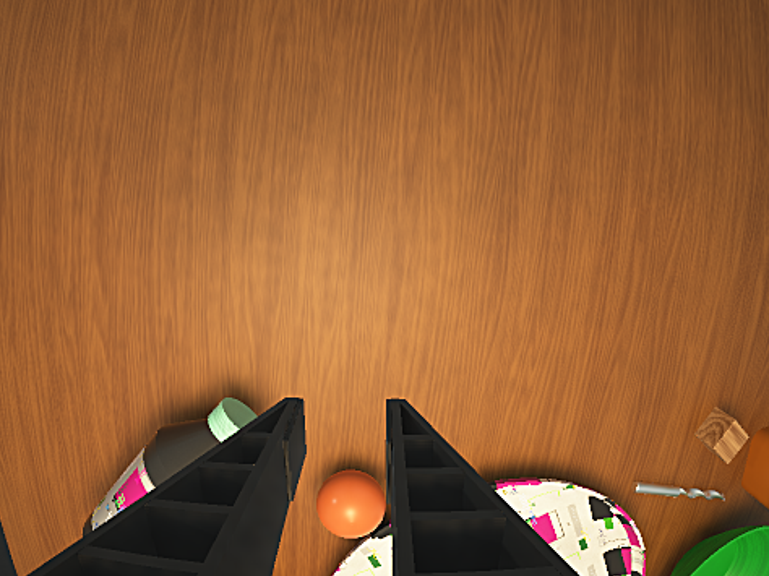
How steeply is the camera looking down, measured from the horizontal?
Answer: Roughly 79 deg.
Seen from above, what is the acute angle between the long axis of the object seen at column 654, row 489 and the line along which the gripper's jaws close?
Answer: Roughly 15 deg.
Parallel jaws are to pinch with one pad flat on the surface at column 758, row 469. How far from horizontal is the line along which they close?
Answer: Roughly 0 deg.
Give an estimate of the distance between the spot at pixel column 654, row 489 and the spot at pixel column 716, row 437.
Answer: Roughly 6 cm.
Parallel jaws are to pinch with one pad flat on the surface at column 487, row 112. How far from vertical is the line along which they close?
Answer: Roughly 0 deg.
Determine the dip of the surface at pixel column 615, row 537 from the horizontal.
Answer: Roughly 26 deg.
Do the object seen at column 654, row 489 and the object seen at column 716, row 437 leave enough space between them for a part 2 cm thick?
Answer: Yes.
